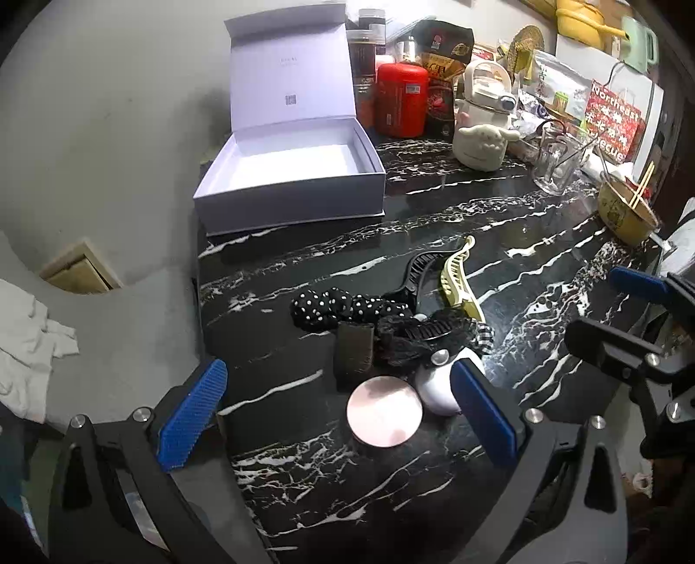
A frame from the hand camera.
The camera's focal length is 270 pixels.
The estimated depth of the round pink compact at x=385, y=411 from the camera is 16 centimetres.
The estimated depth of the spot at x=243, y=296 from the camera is 25 centimetres.
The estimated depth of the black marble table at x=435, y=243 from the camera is 28 centimetres.
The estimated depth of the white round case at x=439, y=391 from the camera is 15 centimetres.
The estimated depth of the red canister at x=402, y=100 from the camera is 41 centimetres.
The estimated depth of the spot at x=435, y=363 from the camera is 15 centimetres.
